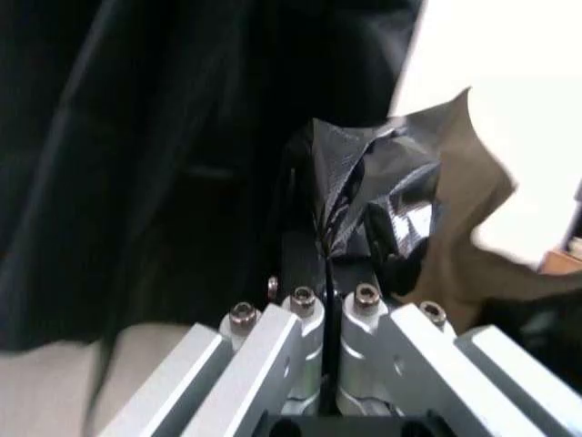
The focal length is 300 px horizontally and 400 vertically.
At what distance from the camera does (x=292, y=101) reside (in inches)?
9.44

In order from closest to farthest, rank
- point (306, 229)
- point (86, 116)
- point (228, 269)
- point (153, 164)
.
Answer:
point (306, 229)
point (86, 116)
point (153, 164)
point (228, 269)

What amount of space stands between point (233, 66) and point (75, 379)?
0.230 m

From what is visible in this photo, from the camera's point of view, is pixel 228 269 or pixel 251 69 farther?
pixel 228 269

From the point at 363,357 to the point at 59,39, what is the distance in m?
0.192

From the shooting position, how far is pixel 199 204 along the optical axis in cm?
22.9

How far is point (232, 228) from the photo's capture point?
251mm

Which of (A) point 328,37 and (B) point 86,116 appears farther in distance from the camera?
(A) point 328,37

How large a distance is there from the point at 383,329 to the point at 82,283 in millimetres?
212

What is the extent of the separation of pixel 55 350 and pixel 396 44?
0.343 m

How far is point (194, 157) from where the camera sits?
212 millimetres

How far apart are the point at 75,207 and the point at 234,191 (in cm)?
10.6

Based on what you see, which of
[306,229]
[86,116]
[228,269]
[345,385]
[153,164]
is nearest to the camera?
[345,385]

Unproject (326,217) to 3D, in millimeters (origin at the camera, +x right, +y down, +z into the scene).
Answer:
(15, -1, 113)

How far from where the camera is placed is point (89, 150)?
176mm

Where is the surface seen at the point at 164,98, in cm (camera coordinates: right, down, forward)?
(-8.2, -6.0, 19.2)

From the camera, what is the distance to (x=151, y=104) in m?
0.191

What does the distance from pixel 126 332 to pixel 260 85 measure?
0.195 meters

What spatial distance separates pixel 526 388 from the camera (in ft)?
0.205

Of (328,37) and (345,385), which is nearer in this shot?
(345,385)

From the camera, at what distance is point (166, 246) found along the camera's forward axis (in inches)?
9.07

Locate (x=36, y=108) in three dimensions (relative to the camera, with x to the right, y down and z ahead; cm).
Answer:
(-14.0, -4.7, 16.2)

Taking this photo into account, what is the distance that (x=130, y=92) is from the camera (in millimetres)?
179
